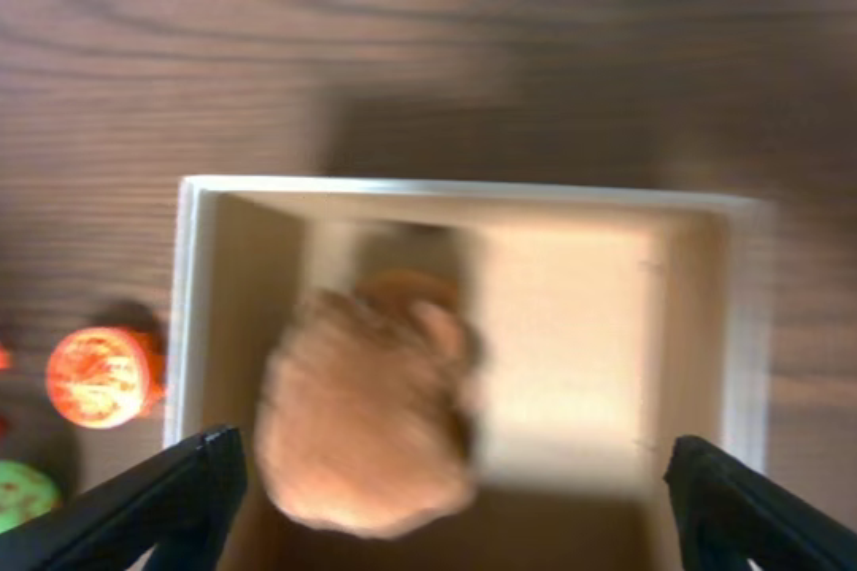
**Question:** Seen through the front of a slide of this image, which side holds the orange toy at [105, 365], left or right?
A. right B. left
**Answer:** B

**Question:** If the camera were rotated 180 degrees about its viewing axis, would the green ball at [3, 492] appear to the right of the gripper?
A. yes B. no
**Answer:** A

